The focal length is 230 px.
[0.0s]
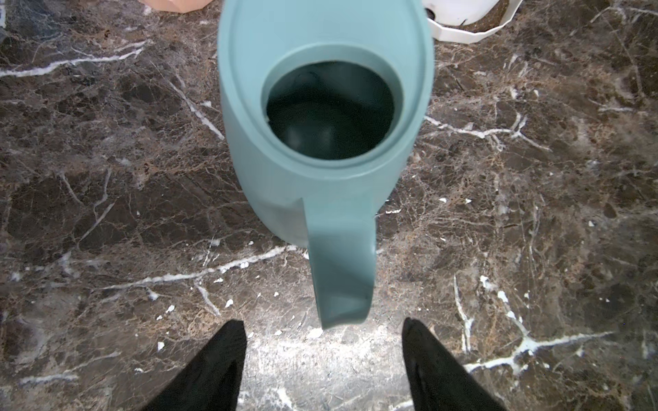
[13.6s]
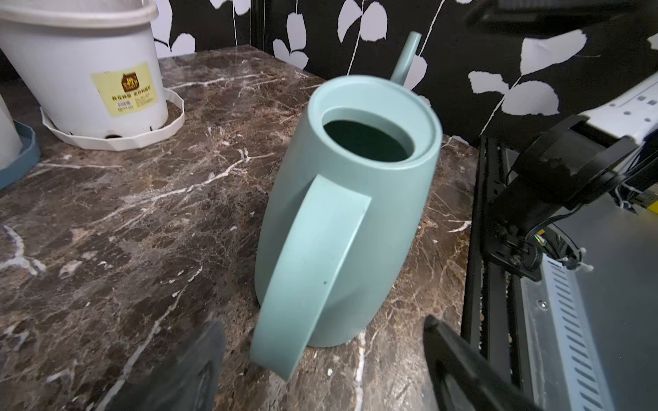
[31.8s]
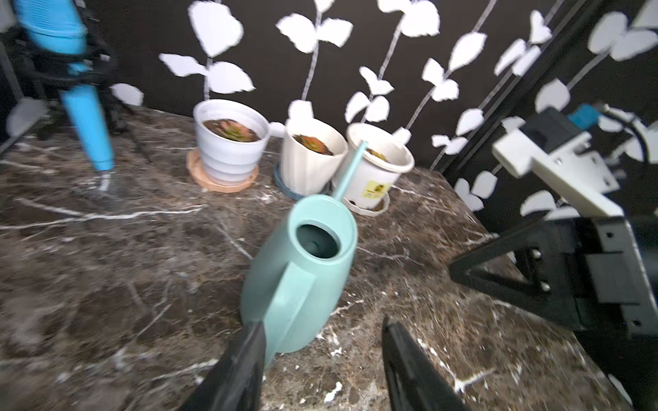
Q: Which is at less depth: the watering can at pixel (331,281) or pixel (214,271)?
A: The watering can at pixel (331,281)
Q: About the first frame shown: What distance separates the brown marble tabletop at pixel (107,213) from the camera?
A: 22.7 cm
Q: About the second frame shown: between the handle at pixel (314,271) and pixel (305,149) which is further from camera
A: Pixel (305,149)
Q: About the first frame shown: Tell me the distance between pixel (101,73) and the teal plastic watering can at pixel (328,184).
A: 31.4 cm
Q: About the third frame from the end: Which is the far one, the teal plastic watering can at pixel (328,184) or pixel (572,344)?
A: Pixel (572,344)
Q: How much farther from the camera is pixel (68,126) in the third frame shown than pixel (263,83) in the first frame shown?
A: 34.7 cm
